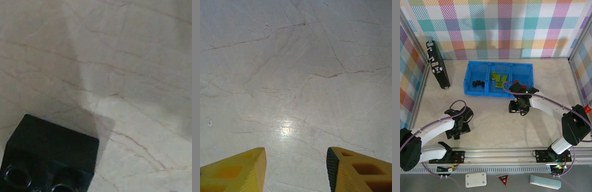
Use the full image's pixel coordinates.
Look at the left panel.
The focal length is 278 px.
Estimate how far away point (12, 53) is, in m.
0.103
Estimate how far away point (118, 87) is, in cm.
10.0
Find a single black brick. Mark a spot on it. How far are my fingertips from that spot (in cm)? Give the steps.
Where the fingertips would meet: pixel (81, 160), depth ≈ 9.3 cm
Single black brick: pixel (46, 169), depth ≈ 9.2 cm
Forward = object depth − fingertip depth = 9.2 − 9.3 = -0.1 cm
Right of the fingertips ≈ -1.2 cm
Down from the fingertips ≈ 0.3 cm
Total distance = √(forward² + right² + down²) = √((-0.1)² + (-1.2)² + 0.3²) = 1.2 cm
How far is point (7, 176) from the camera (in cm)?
9.1
